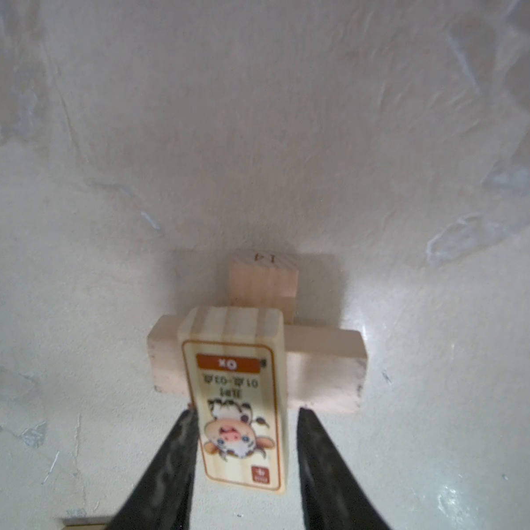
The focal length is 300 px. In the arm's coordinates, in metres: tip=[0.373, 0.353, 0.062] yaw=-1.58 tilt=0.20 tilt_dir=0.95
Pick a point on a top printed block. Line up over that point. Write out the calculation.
Top printed block: pixel (232, 367)
Going straight down, the gripper lands at: (245, 431)
Gap right in the picture ~ -0.003 m
Gap up in the picture ~ 0.024 m
Picture right, in the arm's axes = (cos(yaw), sin(yaw)) = (cos(-1.58), sin(-1.58)) = (-0.009, -1.000)
Picture up, in the arm's axes = (-sin(yaw), cos(yaw)) = (1.000, -0.009)
Move = gap right * picture right + gap up * picture up = -0.003 * (-0.009, -1.000) + 0.024 * (1.000, -0.009) = (0.024, 0.003) m
New position = tip + move = (0.373, 0.353) + (0.024, 0.003) = (0.397, 0.356) m
Distance to move = sqrt(0.024**2 + 0.003**2) = 0.024 m
Already lined up (within 0.02 m)? 0.024 >= 0.02, so no
